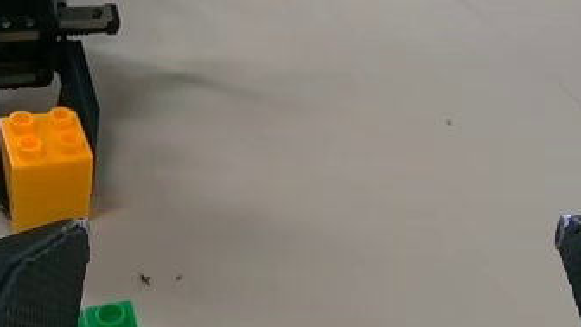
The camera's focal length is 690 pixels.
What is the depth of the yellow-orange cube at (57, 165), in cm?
24.9
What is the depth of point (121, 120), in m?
0.338
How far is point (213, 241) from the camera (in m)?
0.282
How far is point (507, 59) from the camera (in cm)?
42.5
